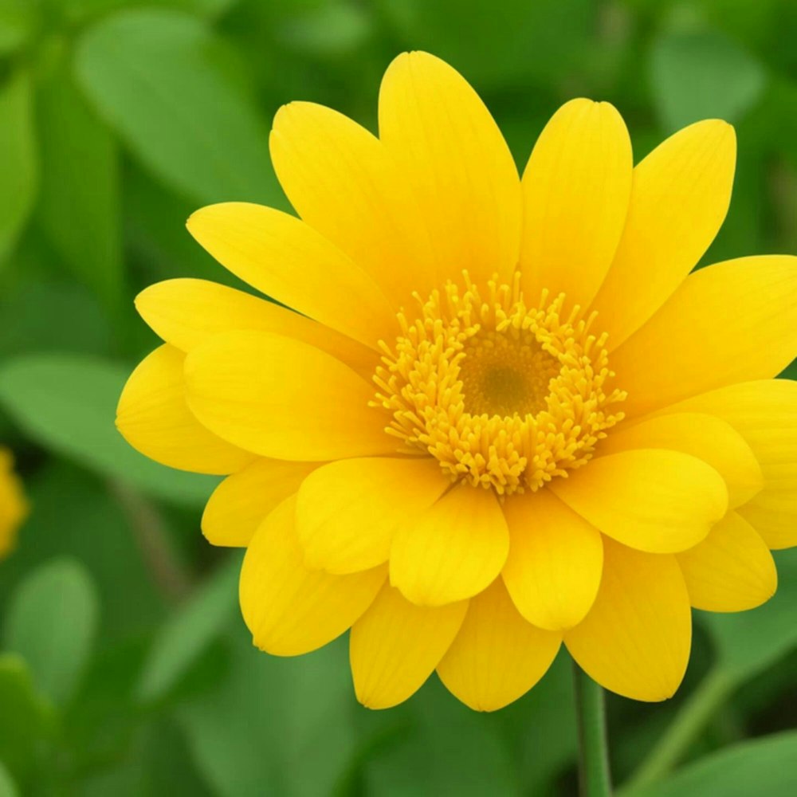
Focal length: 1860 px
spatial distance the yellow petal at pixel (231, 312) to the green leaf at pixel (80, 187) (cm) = 9.3
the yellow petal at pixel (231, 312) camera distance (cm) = 16.5
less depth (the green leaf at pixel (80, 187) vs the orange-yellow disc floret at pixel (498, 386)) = orange-yellow disc floret
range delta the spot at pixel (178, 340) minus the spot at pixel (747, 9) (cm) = -9.5
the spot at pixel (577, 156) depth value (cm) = 16.9
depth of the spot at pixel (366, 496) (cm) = 16.1
